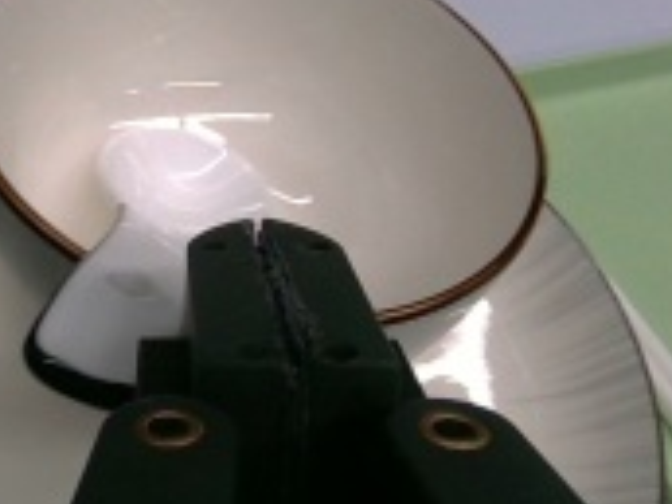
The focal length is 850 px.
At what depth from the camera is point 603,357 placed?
0.701 feet

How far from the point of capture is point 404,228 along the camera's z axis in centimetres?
19.6

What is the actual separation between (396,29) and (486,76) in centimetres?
2.5

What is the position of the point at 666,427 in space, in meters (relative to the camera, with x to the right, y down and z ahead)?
(0.085, 0.046, 0.242)

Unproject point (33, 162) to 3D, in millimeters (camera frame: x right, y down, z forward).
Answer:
(-67, -20, 179)

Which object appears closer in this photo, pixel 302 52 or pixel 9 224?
pixel 9 224

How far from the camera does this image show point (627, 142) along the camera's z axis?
12.25 inches

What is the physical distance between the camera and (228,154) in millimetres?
207

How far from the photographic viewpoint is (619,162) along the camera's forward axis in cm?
30.4

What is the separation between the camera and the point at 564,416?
0.211 meters

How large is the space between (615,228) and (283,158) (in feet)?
0.401

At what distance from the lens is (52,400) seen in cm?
18.0

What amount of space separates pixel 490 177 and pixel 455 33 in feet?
0.125

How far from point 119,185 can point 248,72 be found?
45 mm

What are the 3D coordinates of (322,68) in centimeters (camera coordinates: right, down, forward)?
(-0.4, -4.5, 20.9)

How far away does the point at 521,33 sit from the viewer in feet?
1.122

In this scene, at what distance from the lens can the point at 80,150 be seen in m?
0.191

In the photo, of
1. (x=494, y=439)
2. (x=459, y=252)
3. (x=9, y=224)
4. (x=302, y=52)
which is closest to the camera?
(x=494, y=439)

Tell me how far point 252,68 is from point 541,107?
0.134m

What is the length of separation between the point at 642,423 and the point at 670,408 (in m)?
0.048

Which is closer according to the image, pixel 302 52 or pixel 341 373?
pixel 341 373

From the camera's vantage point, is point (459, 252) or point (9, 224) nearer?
point (9, 224)

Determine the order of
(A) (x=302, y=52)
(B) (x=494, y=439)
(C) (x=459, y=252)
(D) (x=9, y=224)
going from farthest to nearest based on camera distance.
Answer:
1. (A) (x=302, y=52)
2. (C) (x=459, y=252)
3. (D) (x=9, y=224)
4. (B) (x=494, y=439)
